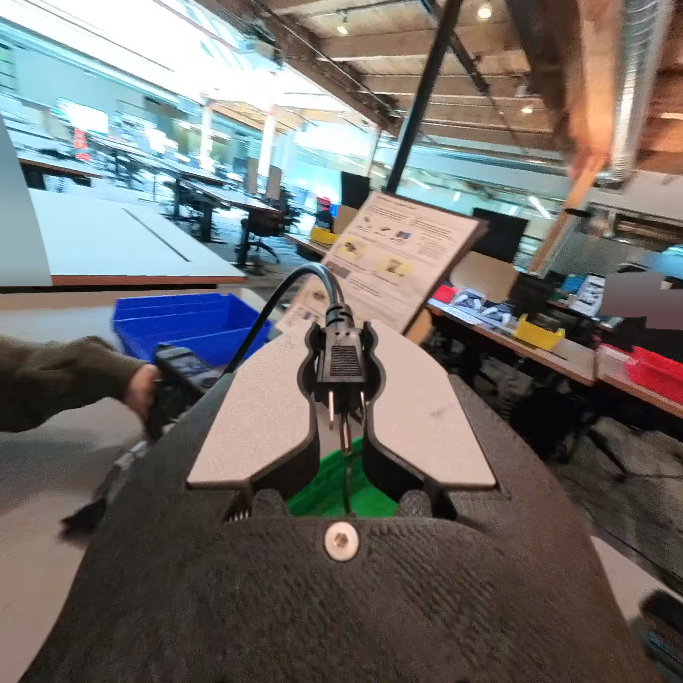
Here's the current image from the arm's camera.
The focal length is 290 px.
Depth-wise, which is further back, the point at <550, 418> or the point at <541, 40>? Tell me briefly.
It would be the point at <541, 40>.
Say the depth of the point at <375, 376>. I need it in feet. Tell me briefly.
0.3 ft from the camera.
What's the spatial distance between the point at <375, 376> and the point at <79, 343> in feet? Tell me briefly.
Roughly 1.4 ft.
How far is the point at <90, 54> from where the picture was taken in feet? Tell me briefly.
It's 13.6 ft away.
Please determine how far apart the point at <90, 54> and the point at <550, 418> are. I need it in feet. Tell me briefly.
Just about 23.4 ft.
